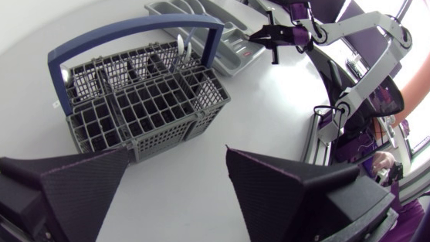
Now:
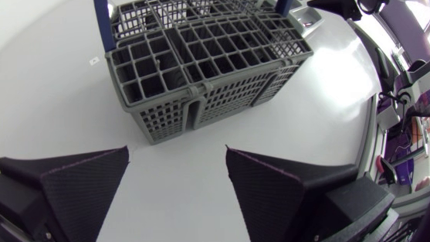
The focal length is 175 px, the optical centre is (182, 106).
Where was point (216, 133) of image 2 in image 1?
[157, 164]
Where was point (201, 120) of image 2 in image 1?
[140, 157]
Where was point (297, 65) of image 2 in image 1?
[217, 109]
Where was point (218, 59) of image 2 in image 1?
[142, 121]
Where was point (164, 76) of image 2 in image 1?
[107, 135]
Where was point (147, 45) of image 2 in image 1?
[93, 111]
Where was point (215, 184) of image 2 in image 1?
[159, 204]
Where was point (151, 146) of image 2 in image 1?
hidden
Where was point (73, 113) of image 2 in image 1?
[44, 151]
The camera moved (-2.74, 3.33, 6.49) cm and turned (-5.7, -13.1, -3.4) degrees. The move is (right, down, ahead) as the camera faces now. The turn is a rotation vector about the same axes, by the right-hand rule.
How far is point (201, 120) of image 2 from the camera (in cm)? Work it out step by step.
Same point in image 1: (140, 157)
Lens distortion: small
Corrected for the turn = (140, 157) rotated by (5.7, 13.1, 3.4) degrees = (179, 136)
Disparity in x = 179 - 201 = -22 px
Pixels from centre = 179 - 182 = -3 px
Depth = (focal length · move right - pixels from centre · move ahead) / disparity = (175 · (-2.74) - (-3) · 6.49) / (-22) = (-479.5 - (-19.47)) / (-22) = -460.03 / (-22) = 20.9 cm
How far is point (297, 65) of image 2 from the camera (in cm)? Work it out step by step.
Same point in image 1: (217, 109)
Lens distortion: too large to triangulate
Estimated depth ≈ 18.0 cm
